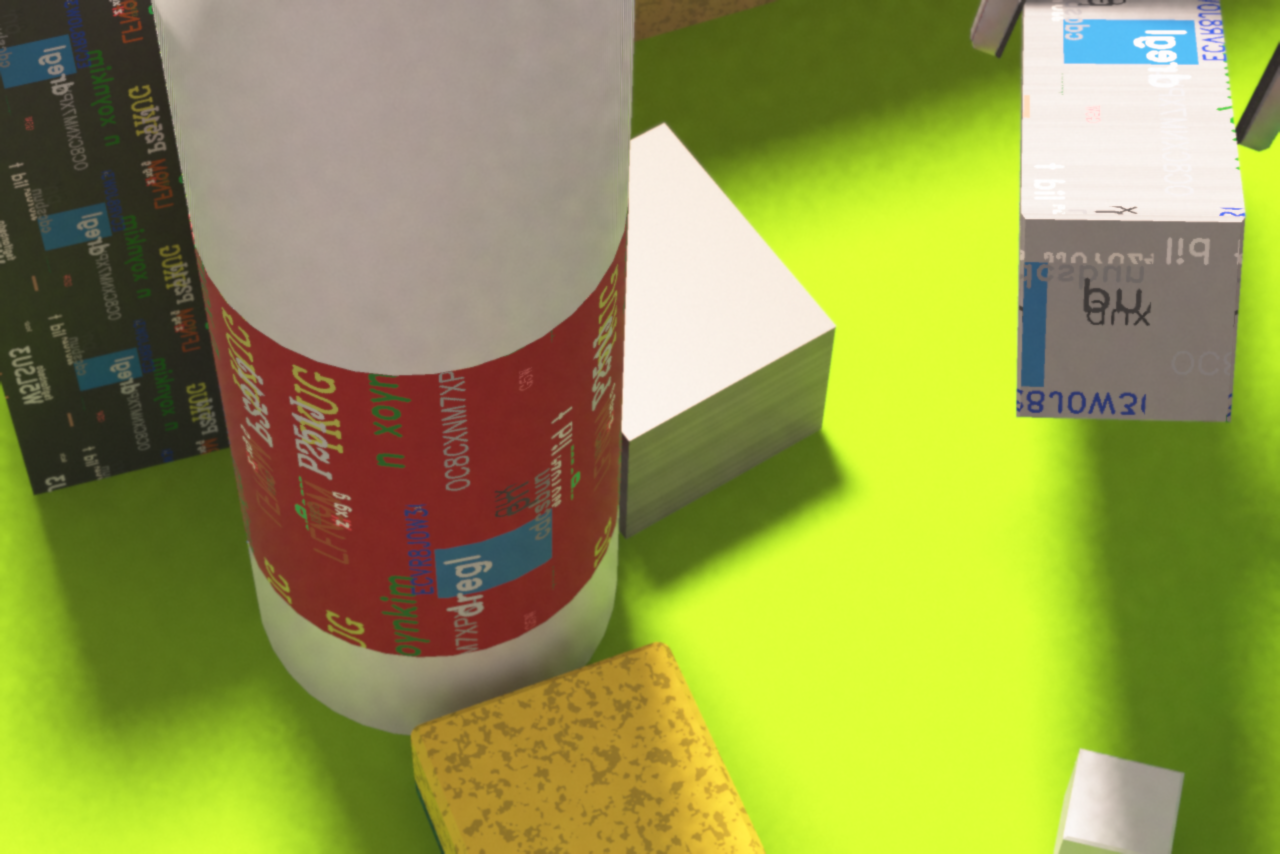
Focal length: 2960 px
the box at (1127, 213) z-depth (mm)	558
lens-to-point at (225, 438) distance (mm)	738
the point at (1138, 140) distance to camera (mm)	584
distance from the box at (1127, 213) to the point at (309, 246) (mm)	154
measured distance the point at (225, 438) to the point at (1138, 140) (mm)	261
